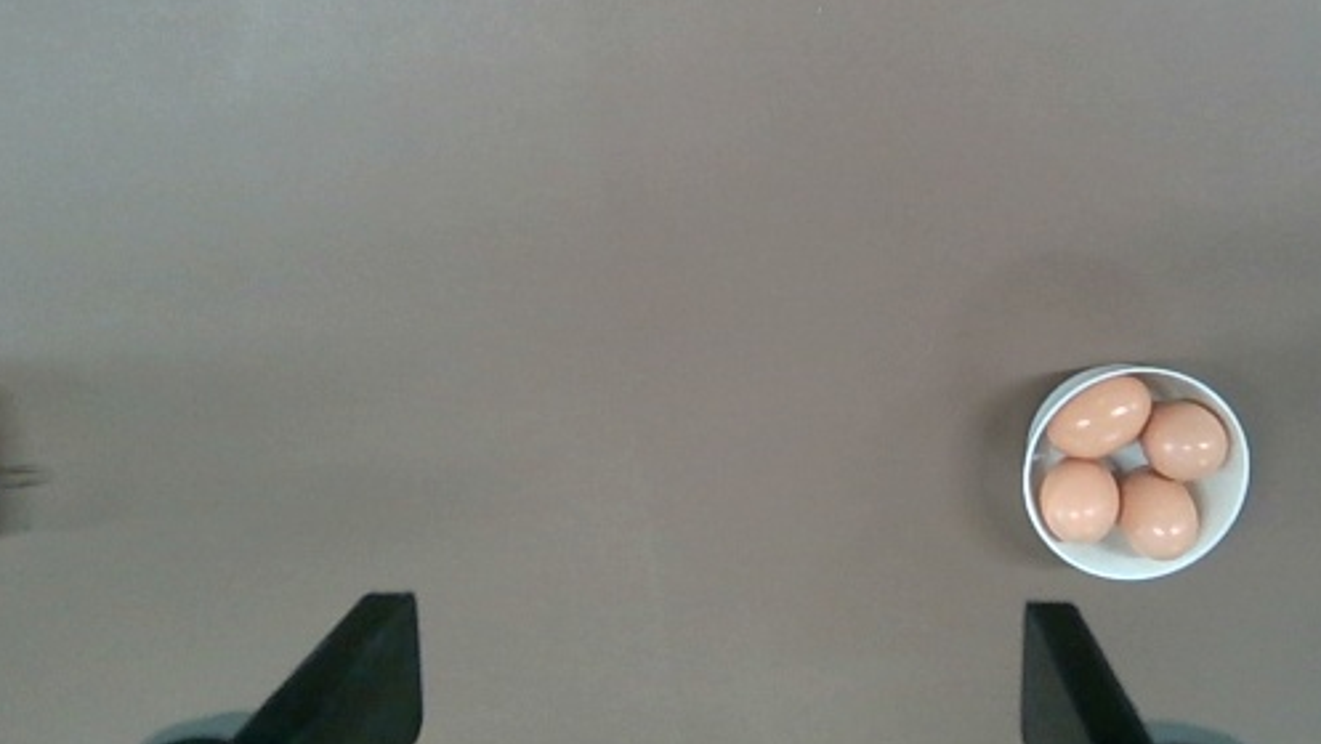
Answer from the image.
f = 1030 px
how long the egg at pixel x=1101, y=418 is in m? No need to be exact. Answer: 0.06
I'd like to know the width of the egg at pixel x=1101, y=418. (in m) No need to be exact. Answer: 0.04
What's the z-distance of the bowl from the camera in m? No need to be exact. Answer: 0.55
